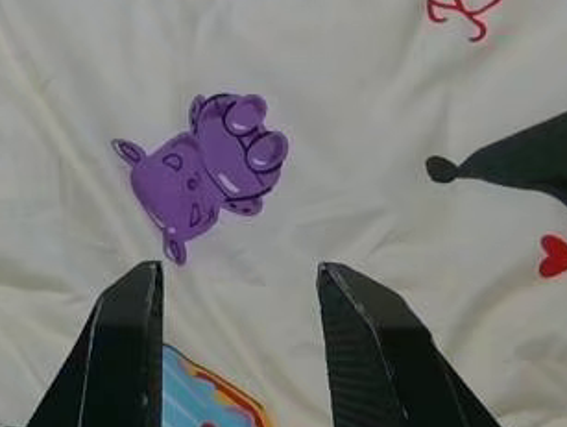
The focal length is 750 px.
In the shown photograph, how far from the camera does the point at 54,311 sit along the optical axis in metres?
0.418

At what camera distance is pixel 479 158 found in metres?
0.444

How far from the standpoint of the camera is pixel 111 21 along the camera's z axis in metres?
0.524

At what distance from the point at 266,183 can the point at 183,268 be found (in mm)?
71

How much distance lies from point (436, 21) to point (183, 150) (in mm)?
181

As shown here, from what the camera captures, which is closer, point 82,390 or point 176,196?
point 82,390

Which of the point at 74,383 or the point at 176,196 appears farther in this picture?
the point at 176,196

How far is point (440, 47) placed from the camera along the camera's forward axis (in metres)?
0.487

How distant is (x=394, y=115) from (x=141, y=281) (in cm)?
38.5

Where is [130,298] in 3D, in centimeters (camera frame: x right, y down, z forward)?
(-2.0, 1.1, 9.6)

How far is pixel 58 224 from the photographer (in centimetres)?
44.5

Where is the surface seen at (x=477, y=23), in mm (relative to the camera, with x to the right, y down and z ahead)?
(119, -118, 489)

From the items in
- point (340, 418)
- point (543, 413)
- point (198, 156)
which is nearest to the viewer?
point (340, 418)

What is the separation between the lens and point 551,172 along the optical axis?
0.431 m

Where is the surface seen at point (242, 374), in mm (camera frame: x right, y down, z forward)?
(-22, 83, 394)

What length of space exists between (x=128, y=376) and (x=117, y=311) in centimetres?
1.3

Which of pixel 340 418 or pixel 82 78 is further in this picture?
pixel 82 78

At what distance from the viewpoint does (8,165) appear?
0.468 m

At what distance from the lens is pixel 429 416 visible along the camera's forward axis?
8.2 cm

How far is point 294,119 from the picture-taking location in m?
0.474

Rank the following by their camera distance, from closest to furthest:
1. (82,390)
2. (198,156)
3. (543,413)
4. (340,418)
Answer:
(82,390), (340,418), (543,413), (198,156)

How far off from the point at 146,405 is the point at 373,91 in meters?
0.420

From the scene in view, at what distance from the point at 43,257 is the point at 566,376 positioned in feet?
0.936
